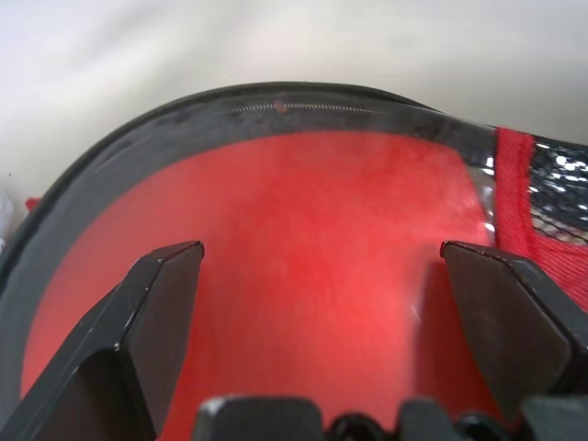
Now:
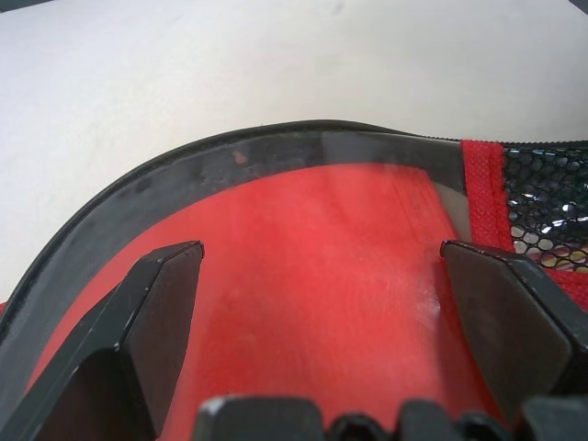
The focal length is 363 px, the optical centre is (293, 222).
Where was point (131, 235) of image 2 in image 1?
[163, 165]
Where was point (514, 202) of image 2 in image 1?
[536, 190]
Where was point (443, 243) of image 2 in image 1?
on the gripper
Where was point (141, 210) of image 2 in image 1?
[175, 144]
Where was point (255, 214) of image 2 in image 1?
[287, 163]
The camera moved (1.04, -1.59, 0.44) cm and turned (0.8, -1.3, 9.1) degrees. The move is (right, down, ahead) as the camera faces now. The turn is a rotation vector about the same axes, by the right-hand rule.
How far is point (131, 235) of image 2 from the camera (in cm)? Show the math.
Match in image 1: (163, 165)
Lens distortion: small
With the camera's turn undone = (163, 165) rotated by (-0.8, 1.3, -9.1) degrees = (166, 191)
Disparity in y = 191 - 235 = -44 px
Pixels from centre = 191 - 222 = -31 px
Depth = (focal length * move down - pixels from centre * move ahead) / disparity = (363 * (-1.59) - (-31) * 0.44) / (-44) = (-577.17 - (-13.64)) / (-44) = -563.53 / (-44) = 12.8 cm
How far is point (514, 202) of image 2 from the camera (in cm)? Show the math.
Match in image 1: (536, 190)
Lens distortion: small
With the camera's turn undone = (536, 190) rotated by (-0.8, 1.3, -9.1) degrees = (540, 155)
Disparity in y = 155 - 202 = -47 px
Pixels from centre = 155 - 222 = -67 px
Depth = (focal length * move down - pixels from centre * move ahead) / disparity = (363 * (-1.59) - (-67) * 0.44) / (-47) = (-577.17 - (-29.48)) / (-47) = -547.69 / (-47) = 11.7 cm
